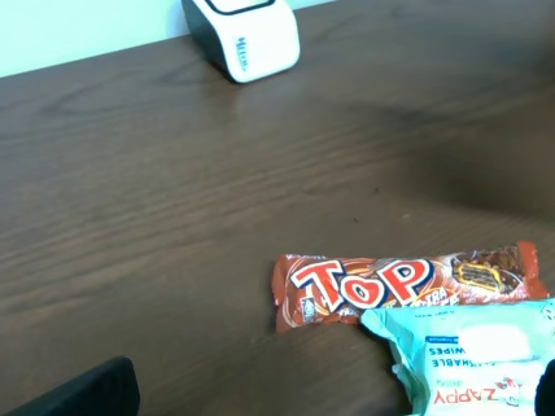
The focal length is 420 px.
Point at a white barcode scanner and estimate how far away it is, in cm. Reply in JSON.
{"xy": [244, 30], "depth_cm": 41.2}
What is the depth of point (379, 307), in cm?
25.2
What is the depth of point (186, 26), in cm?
52.1
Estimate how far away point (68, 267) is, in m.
0.281
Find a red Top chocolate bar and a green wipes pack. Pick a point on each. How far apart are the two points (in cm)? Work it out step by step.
Red Top chocolate bar: at (324, 287), depth ≈ 25.7 cm
Green wipes pack: at (475, 351), depth ≈ 21.0 cm
Gap in the image plane ≈ 8.1 cm
Depth gap = 25.7 − 21.0 = 4.7 cm
Distance = √(gap in the image plane² + depth gap²) = √(8.1² + 4.7²) = 9.4 cm
